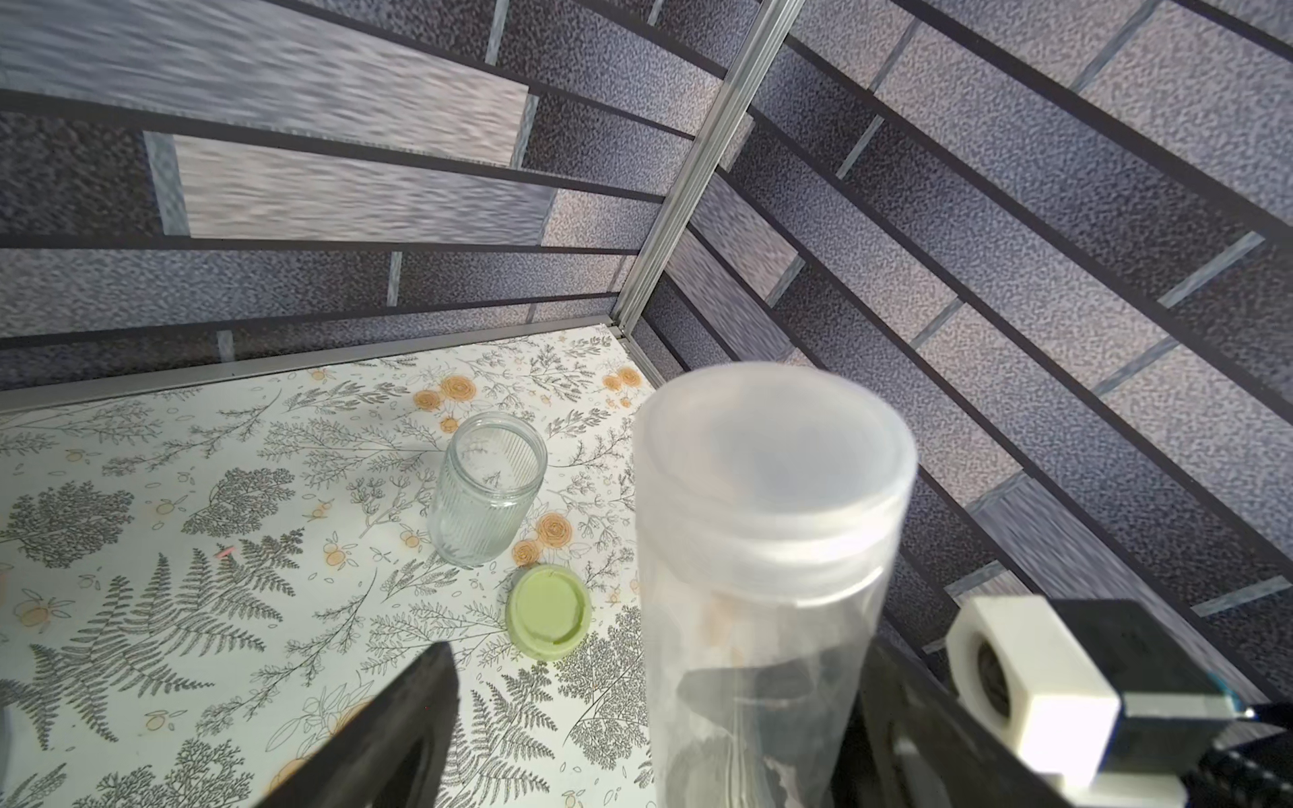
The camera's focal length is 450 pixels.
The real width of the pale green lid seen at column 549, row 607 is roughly seventy-nine millimetres.
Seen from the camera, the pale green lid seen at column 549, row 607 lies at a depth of four hundred thirty-one millimetres.
